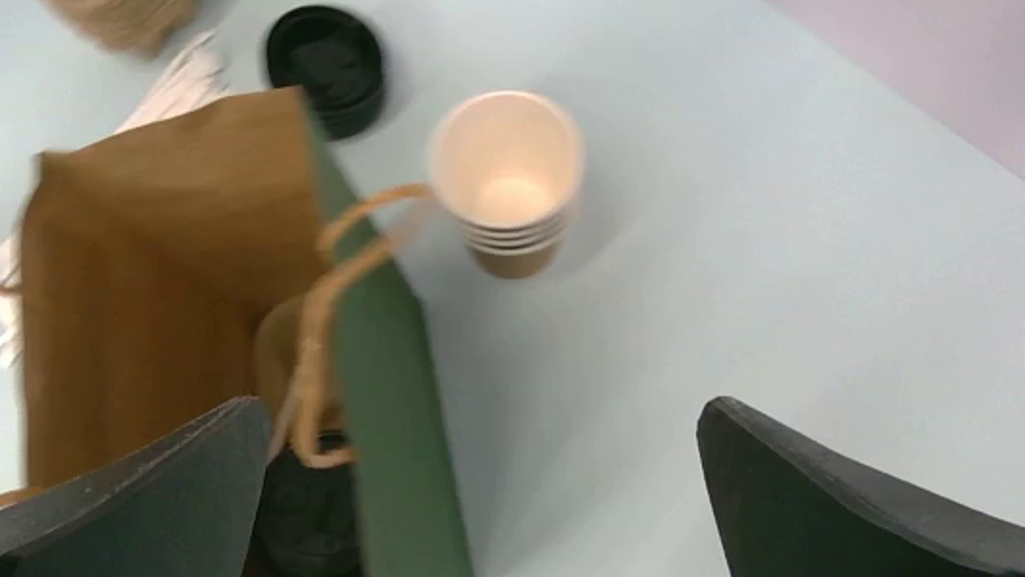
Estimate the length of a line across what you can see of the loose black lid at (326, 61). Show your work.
Real size: about 9.9 cm
Edge pixels: (279, 17), (381, 112)
Apparent size = sqrt((381 - 279)^2 + (112 - 17)^2) = 139 px
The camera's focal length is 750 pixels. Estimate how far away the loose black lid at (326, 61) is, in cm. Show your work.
Depth = focal length * real size / apparent size = 750 * 9.9 / 139 = 53.4 cm
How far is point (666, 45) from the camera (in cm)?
59.8
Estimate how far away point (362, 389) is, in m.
0.28
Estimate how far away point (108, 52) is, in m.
0.64
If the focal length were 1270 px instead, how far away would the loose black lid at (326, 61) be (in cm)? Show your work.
Depth = focal length * real size / apparent size = 1270 * 9.9 / 139 = 90.5 cm
